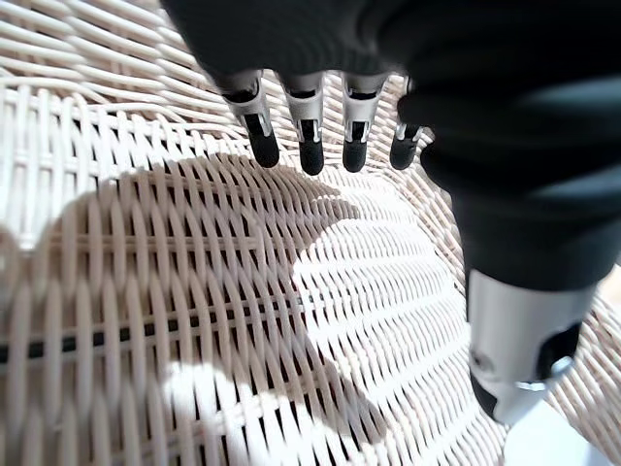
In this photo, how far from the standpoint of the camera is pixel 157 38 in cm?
12.2

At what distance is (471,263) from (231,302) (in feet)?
0.263

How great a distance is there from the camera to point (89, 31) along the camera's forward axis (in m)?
0.110

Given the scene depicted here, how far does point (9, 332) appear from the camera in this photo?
0.073 meters

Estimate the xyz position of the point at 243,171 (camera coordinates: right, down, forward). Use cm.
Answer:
(-3.8, -4.0, 15.4)

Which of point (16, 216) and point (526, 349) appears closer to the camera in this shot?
point (526, 349)

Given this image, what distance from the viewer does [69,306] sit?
84 millimetres

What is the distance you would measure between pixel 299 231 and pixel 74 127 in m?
0.098

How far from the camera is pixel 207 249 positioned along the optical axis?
11.8cm

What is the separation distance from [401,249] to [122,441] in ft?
0.561

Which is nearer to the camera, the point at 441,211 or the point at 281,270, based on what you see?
the point at 281,270

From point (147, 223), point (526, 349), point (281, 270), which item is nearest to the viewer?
point (526, 349)

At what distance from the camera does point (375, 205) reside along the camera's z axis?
8.43 inches

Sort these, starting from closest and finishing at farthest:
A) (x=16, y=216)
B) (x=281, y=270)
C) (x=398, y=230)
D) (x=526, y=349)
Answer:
(x=526, y=349)
(x=16, y=216)
(x=281, y=270)
(x=398, y=230)

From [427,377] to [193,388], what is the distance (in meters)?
0.113

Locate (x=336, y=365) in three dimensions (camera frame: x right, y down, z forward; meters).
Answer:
(0.008, 0.048, 0.125)

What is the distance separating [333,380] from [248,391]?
3.6cm

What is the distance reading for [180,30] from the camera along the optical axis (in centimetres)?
7.3

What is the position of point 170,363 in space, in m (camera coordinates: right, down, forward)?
(-0.044, 0.034, 0.091)

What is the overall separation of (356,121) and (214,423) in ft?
0.393

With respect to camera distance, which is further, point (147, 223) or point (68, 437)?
point (147, 223)

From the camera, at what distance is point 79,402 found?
74mm

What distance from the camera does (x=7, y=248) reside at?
0.266 feet
